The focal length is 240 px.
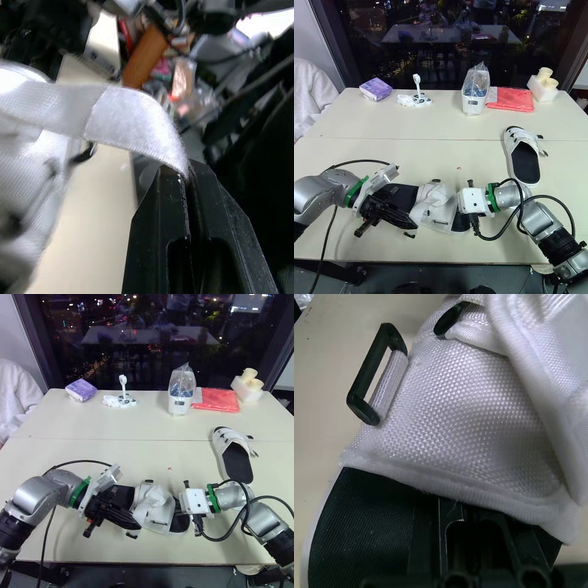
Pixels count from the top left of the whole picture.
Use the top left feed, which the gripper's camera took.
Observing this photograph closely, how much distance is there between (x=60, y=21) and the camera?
15.3cm

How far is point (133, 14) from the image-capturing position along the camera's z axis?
0.14 m

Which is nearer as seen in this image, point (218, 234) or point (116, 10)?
point (218, 234)

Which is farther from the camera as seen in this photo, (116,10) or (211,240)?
(116,10)

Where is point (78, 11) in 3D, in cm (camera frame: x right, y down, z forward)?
(-4.6, -9.1, 16.3)

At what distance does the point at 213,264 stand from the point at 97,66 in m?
0.18

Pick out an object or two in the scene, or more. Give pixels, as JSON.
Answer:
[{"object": "white fabric strap", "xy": [115, 113]}]

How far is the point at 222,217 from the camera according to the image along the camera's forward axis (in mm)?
62

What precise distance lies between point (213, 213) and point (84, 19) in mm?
161

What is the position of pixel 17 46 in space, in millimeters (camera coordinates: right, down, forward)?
(-81, -63, 154)

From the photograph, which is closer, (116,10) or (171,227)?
(171,227)

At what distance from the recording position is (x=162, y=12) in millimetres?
165

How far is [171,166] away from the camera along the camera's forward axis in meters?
0.08

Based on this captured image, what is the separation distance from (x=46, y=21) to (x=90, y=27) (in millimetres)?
35

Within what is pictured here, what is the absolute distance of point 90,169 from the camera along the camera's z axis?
0.20m

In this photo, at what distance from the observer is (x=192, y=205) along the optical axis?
0.227ft

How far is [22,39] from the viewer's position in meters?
0.16

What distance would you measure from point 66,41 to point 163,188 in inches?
5.14
